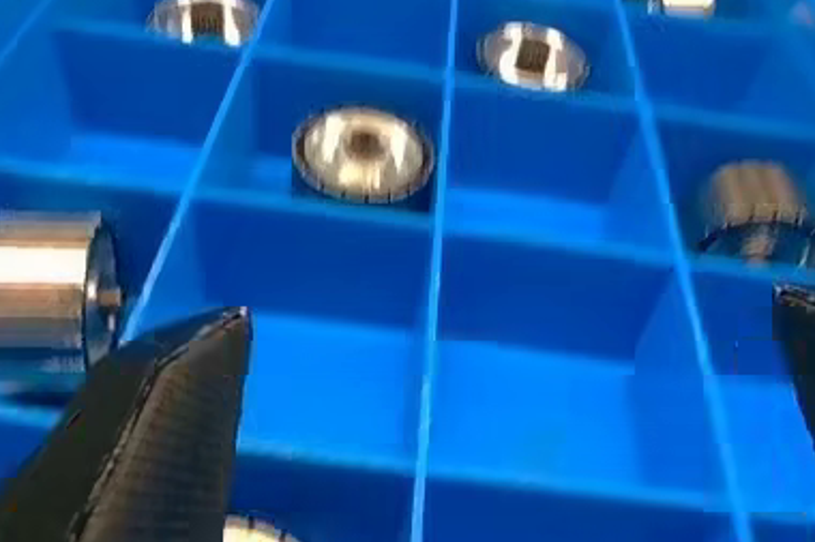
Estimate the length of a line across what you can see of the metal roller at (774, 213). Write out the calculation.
Actual span ~ 2.6 cm
Endpoints: (701, 206), (814, 217)
Span in the image = sqrt((814 - 701)**2 + (217 - 206)**2) = 114 px
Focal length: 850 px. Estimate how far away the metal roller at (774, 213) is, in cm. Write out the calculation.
Distance = focal length * actual span / span in the image = 850 * 2.6 / 114 = 19.4 cm
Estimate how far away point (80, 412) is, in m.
0.076
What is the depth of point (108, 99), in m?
0.222
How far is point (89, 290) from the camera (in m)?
0.159
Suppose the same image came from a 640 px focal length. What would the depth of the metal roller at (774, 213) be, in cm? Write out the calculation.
Distance = focal length * actual span / span in the image = 640 * 2.6 / 114 = 14.6 cm
